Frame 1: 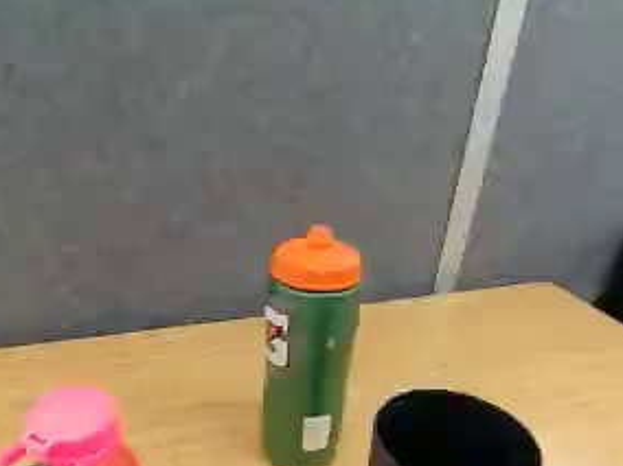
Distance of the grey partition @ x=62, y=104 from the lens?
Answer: 57.7 cm.
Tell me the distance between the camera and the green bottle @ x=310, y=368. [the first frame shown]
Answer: 40.8 cm.
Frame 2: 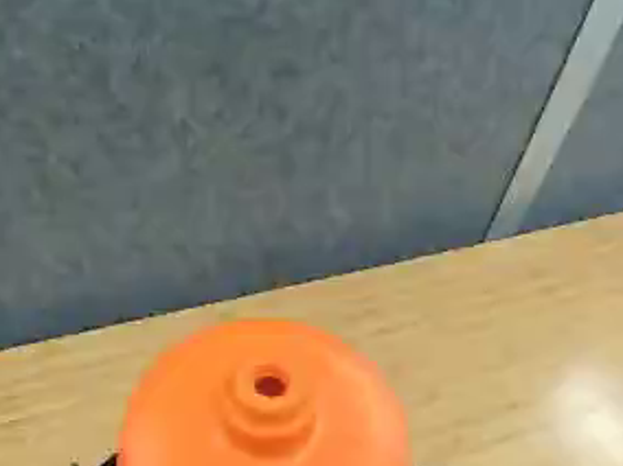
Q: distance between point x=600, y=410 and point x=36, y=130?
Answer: 45.6 cm.
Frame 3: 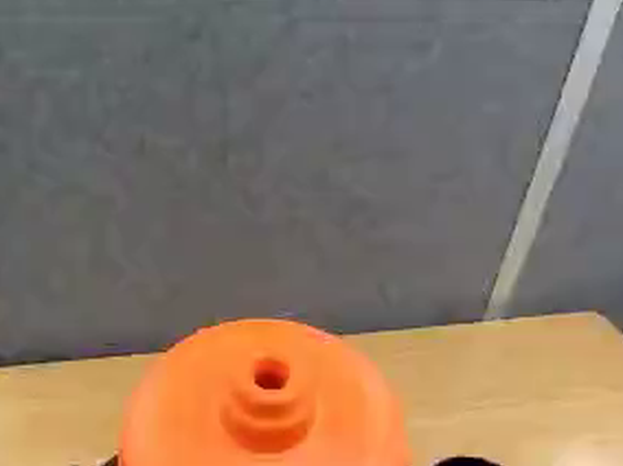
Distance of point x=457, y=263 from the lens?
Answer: 88.9 cm.
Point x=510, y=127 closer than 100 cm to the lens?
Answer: Yes.
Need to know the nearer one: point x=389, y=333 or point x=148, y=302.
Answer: Point x=148, y=302.
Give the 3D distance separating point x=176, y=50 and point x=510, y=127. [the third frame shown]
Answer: 46.0 cm.
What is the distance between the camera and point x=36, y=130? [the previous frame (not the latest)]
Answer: 34.0 cm.
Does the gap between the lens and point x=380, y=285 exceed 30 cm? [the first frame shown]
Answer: Yes.
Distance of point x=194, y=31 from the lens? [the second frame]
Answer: 35.1 cm.
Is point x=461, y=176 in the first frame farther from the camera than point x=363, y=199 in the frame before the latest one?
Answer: Yes.
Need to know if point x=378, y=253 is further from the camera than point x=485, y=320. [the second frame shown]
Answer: Yes.
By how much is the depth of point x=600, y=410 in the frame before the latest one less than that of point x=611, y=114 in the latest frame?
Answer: 43.7 cm.
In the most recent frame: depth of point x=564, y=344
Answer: 88.2 cm.
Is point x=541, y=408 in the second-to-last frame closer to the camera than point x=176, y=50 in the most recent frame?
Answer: Yes.
